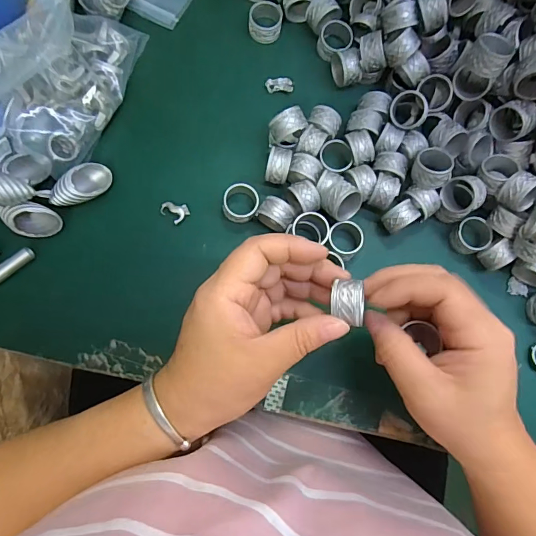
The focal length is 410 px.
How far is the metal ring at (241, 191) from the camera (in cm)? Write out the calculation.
Opposite edges: (240, 182), (240, 223)
Physical size ≈ 3.2 cm
Size in pixels = 223 − 182 = 41 px
Depth = focal length × physical size ÷ size in pixels = 410 × 3.2 ÷ 41 = 32.0 cm
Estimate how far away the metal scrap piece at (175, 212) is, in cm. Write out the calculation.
Opposite edges: (160, 212), (189, 212)
Physical size ≈ 2.4 cm
Size in pixels = 189 − 160 = 29 px
Depth = focal length × physical size ÷ size in pixels = 410 × 2.4 ÷ 29 = 33.9 cm
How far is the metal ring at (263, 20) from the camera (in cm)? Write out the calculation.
Opposite edges: (265, 1), (265, 44)
Physical size ≈ 3.7 cm
Size in pixels = 44 − 1 = 43 px
Depth = focal length × physical size ÷ size in pixels = 410 × 3.7 ÷ 43 = 35.3 cm
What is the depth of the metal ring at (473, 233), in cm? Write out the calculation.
Opposite edges: (449, 236), (493, 236)
Physical size ≈ 3.5 cm
Size in pixels = 493 − 449 = 44 px
Depth = focal length × physical size ÷ size in pixels = 410 × 3.5 ÷ 44 = 32.6 cm
